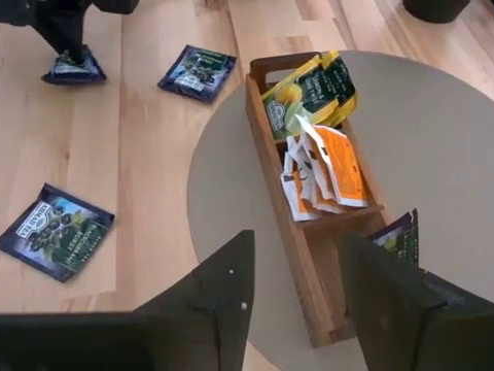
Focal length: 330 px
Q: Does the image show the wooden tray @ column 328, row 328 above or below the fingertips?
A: below
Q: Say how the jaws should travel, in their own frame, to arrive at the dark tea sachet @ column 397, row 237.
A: right: 7.3 cm, down: 5.2 cm and forward: 9.7 cm
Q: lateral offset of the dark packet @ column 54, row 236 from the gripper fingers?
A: left: 19.2 cm
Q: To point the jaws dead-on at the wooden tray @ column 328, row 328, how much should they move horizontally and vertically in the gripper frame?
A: right: 2.7 cm and down: 10.3 cm
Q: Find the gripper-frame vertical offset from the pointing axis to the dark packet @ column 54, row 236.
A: down: 8.0 cm
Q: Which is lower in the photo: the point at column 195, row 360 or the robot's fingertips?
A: the point at column 195, row 360
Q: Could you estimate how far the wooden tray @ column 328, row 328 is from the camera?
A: around 21.2 cm
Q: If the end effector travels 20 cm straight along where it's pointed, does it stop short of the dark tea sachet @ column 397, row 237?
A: no
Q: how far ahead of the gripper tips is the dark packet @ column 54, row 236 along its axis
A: around 14.9 cm
